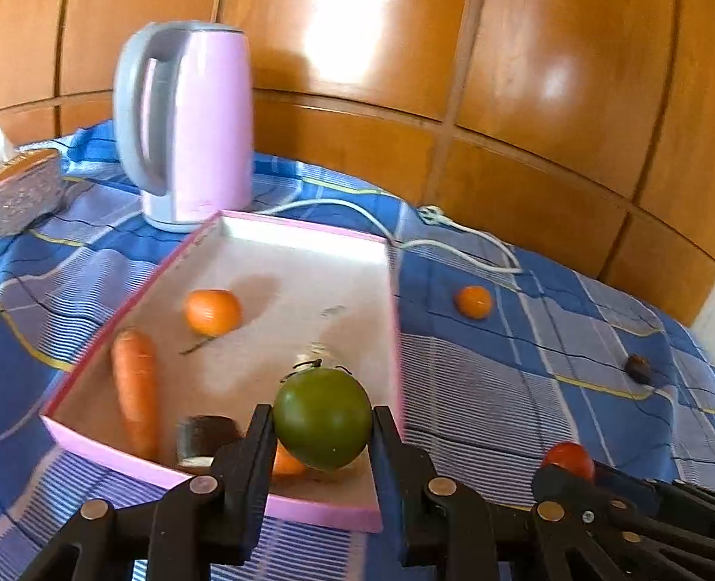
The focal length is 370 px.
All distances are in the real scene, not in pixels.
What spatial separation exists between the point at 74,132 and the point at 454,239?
766 millimetres

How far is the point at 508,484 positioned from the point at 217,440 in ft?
0.594

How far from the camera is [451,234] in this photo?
1.719 ft

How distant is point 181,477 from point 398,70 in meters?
0.562

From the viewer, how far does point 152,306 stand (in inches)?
9.68

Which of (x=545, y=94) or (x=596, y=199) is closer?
(x=545, y=94)

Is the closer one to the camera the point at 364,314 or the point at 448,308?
the point at 364,314

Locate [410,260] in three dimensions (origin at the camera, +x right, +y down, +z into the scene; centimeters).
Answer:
(6.0, -3.4, 41.0)

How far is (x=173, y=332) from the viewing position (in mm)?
241

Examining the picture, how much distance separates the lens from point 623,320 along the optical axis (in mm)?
481

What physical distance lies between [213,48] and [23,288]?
300mm

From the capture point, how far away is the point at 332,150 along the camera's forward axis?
553mm

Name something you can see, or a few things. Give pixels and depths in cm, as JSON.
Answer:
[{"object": "green tomato", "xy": [322, 418], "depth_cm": 10.1}, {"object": "carrot", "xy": [137, 381], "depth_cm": 17.1}]

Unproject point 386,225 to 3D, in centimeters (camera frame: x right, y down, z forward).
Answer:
(4.2, -9.4, 51.8)

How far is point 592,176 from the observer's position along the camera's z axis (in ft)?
1.706

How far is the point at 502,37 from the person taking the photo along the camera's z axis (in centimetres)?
42.9

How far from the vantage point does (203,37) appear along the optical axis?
28.0 centimetres

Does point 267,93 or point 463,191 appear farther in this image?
point 463,191
